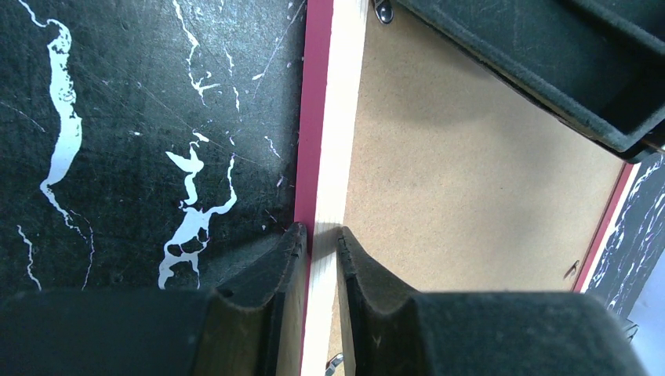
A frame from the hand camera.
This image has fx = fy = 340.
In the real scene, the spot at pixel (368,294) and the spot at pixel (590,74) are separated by 4 inches, point to point.
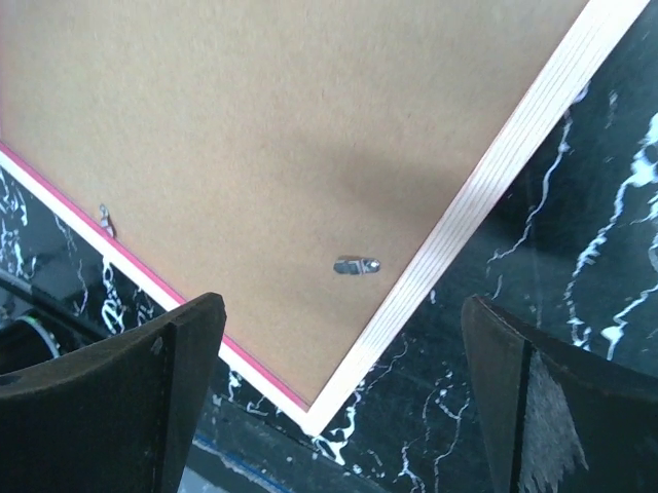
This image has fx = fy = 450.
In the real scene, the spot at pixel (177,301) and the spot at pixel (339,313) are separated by 5 inches, point to point.
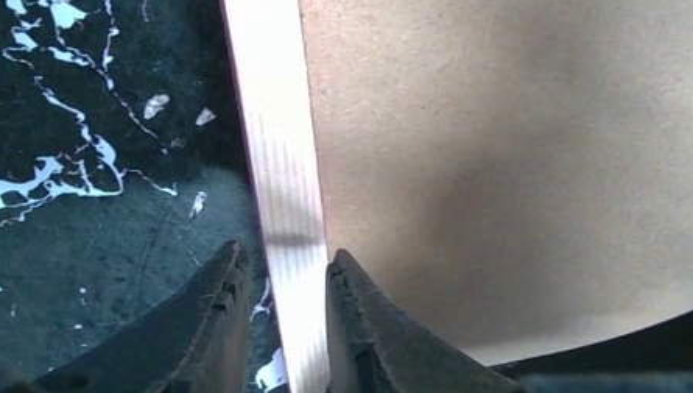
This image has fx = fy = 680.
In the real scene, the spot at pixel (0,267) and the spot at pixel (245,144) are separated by 3 inches, point to point.
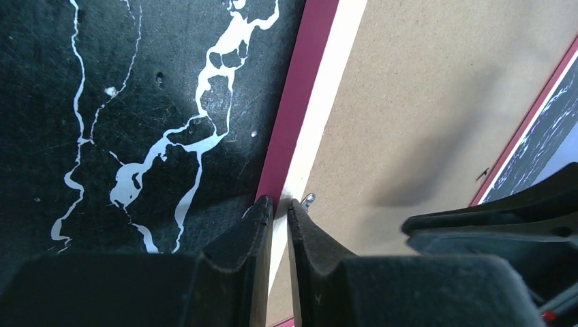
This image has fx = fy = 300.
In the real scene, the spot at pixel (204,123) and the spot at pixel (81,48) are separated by 2 inches, point to point.
